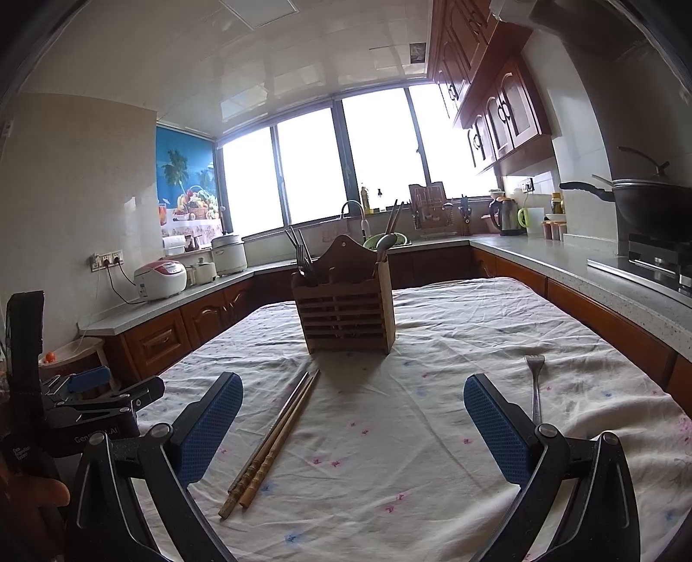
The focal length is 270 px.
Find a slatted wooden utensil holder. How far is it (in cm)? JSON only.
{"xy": [347, 313], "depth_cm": 40.4}
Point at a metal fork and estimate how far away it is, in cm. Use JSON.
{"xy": [534, 362], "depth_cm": 26.1}
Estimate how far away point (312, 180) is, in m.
2.282
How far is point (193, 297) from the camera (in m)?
1.207
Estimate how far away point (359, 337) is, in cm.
41.2
